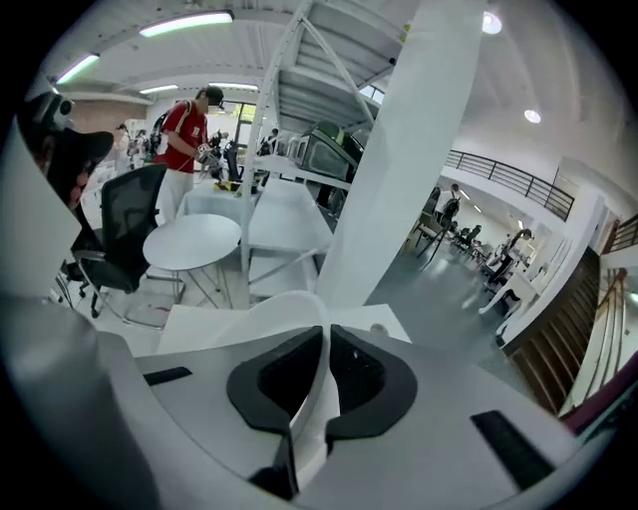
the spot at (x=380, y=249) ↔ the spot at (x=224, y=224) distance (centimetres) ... 83
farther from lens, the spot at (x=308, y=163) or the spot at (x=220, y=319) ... spot at (x=308, y=163)
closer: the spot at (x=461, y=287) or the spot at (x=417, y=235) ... spot at (x=461, y=287)
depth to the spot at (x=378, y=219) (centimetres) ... 54
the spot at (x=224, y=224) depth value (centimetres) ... 75
